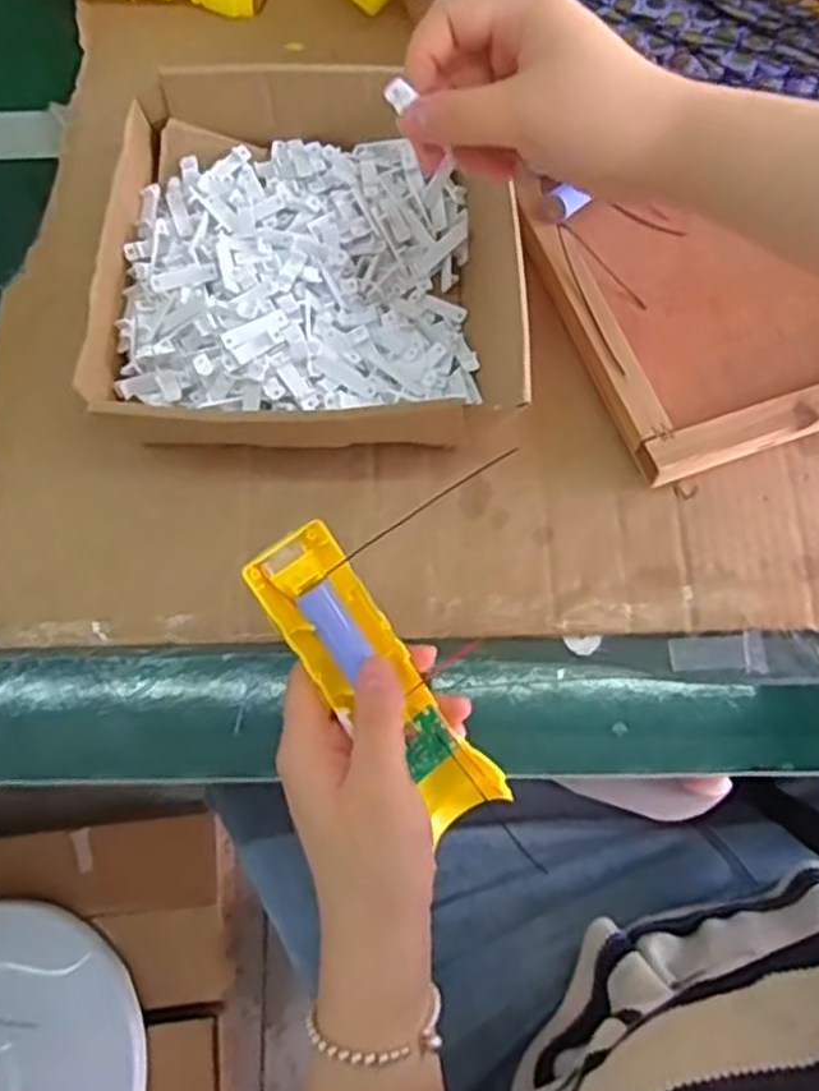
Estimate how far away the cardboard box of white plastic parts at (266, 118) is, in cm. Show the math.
Endpoints: (90, 280), (527, 280)
Actual size ~ 25.6 cm
Size in the image = 527 - 90 = 437 px
Focal length ~ 840 px
Depth = focal length * actual size / size in the image = 840 * 25.6 / 437 = 49.2 cm
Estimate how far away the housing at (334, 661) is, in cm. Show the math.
Endpoints: (275, 544), (468, 814)
Actual size ~ 15.2 cm
Size in the image = sqrt((468 - 275)**2 + (814 - 544)**2) = 332 px
Depth = focal length * actual size / size in the image = 840 * 15.2 / 332 = 38.5 cm
